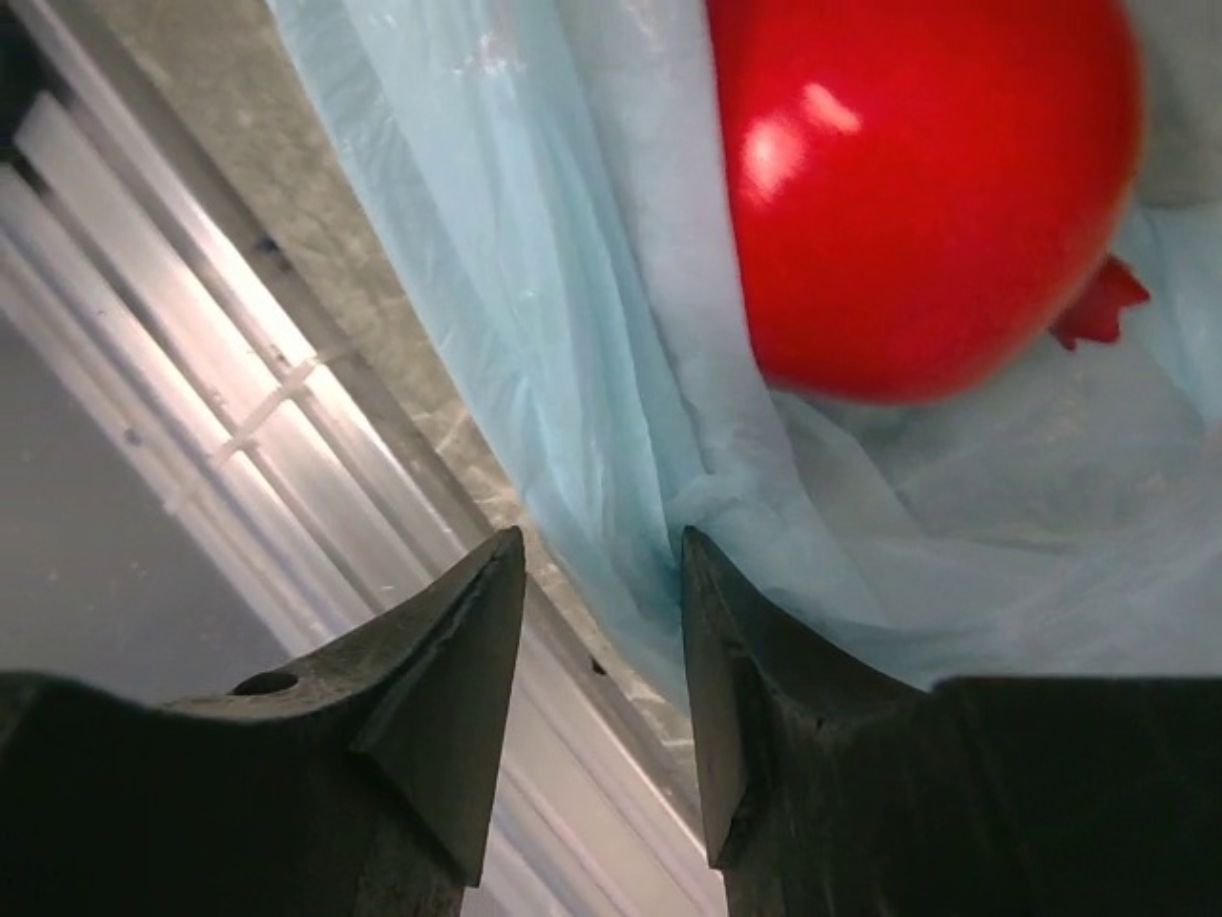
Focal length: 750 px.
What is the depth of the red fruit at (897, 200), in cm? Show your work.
Physical size ≈ 5.5 cm
Edge pixels: (732, 202), (1125, 198)
Apparent size = sqrt((1125 - 732)^2 + (202 - 198)^2) = 393 px
Distance from the camera = focal length * physical size / apparent size = 750 * 5.5 / 393 = 10.5 cm
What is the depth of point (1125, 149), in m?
0.100
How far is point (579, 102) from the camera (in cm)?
10.9
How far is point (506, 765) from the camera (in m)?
0.245
